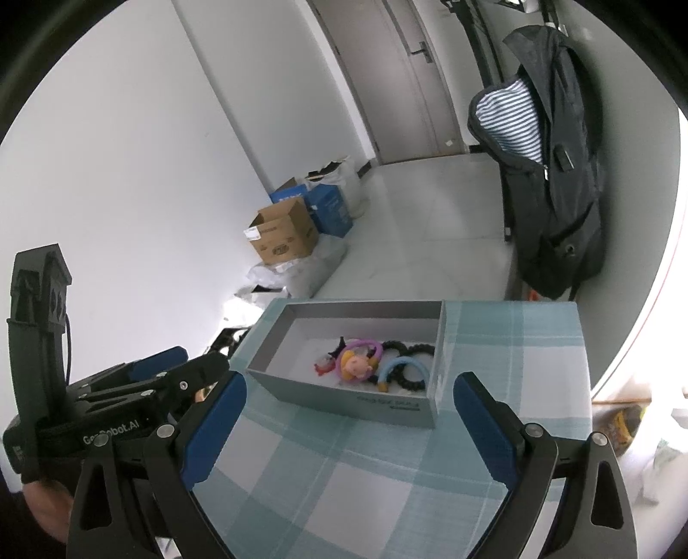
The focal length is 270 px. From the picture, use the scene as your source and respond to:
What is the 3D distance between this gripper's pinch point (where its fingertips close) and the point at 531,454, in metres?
0.092

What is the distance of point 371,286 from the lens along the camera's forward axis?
1.056m

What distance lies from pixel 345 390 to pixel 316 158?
5.903 ft

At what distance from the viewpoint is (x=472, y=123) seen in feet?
0.916

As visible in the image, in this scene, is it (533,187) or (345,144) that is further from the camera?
(345,144)

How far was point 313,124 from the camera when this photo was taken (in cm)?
157.3

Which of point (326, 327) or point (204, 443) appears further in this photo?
point (326, 327)

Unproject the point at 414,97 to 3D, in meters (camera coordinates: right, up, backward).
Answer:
(0.527, 1.702, -1.728)

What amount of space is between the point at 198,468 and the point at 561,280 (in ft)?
1.631

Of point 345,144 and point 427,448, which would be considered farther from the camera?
point 345,144

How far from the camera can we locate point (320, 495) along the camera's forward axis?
18.4 centimetres

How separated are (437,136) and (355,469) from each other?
2.446 metres

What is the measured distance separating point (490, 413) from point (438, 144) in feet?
8.100

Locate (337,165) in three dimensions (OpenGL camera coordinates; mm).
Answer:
(-83, 772, -1403)

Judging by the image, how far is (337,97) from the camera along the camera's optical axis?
1.796 meters

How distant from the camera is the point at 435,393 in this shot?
0.620ft

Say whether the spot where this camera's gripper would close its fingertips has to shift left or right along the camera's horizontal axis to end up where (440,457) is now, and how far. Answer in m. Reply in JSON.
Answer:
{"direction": "right", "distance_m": 0.070}

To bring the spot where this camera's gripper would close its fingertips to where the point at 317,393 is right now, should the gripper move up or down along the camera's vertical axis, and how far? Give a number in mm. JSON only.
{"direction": "down", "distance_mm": 45}

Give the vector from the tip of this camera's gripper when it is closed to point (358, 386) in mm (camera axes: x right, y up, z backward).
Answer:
(5, -52, -128)

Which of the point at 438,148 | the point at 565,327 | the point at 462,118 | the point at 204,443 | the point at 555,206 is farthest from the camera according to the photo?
the point at 438,148

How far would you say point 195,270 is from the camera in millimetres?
968

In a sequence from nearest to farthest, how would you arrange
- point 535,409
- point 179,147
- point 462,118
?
point 535,409 < point 179,147 < point 462,118

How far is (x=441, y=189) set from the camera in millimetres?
1515

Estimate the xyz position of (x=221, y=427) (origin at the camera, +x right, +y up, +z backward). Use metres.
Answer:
(-0.046, -0.046, -0.078)

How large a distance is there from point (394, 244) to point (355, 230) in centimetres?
32.1

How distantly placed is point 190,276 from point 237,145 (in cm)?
68.1

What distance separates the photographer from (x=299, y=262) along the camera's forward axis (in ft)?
3.729
